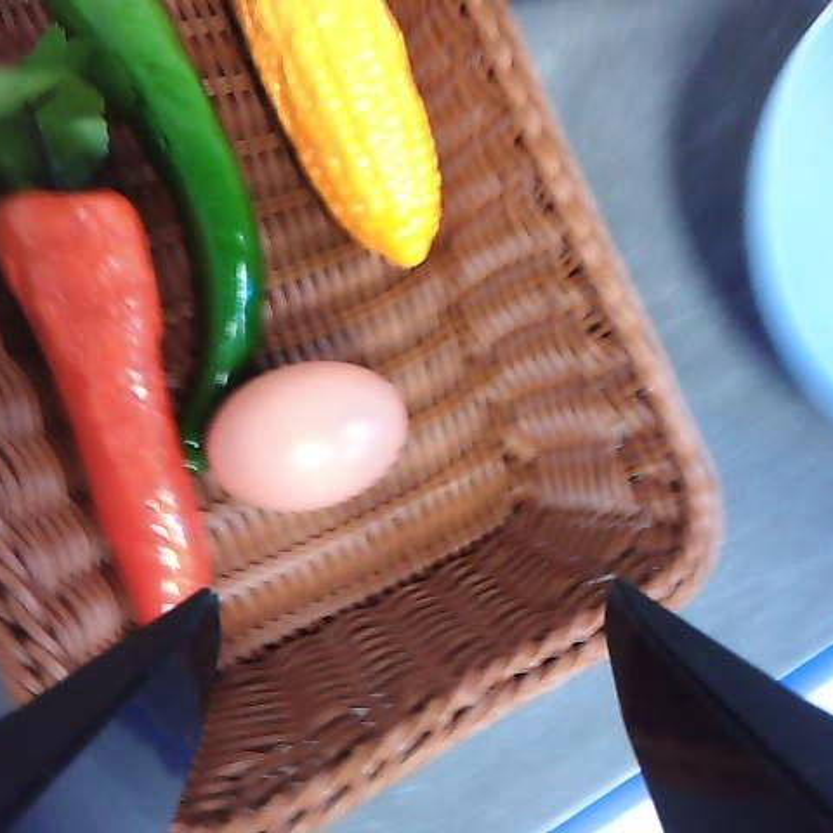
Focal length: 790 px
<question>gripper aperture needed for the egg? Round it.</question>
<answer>about 6 cm</answer>
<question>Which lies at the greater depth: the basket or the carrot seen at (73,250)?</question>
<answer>the basket</answer>
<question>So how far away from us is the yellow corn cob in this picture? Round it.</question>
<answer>about 23 cm</answer>
